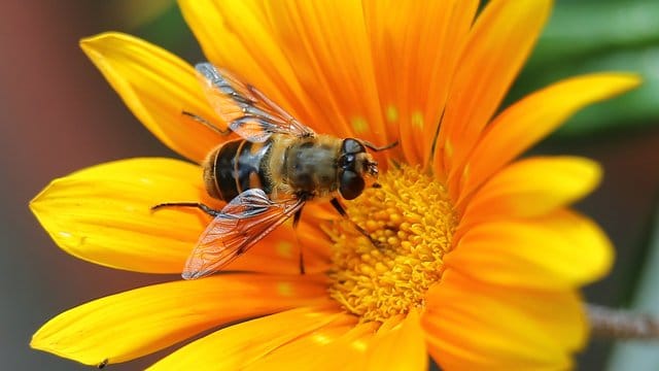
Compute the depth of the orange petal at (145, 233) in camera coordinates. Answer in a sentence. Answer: Along the camera's viewing axis, the orange petal at (145, 233) is 4.6 inches out.
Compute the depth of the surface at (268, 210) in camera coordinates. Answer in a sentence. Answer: Along the camera's viewing axis, the surface at (268, 210) is 4.5 inches out.
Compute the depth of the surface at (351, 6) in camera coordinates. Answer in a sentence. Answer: Along the camera's viewing axis, the surface at (351, 6) is 4.4 inches out.
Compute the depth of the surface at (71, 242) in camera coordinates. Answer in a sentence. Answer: Along the camera's viewing axis, the surface at (71, 242) is 4.5 inches out.
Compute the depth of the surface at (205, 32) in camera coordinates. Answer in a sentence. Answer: Along the camera's viewing axis, the surface at (205, 32) is 4.7 inches out.
